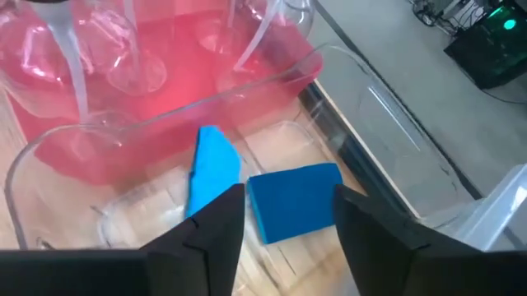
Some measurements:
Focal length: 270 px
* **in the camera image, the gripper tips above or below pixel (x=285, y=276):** Above
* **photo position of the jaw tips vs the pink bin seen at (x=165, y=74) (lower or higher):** Lower
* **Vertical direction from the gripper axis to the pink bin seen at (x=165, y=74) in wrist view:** Up
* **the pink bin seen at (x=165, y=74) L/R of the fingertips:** Left
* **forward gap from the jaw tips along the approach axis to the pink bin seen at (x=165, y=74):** 20.1 cm
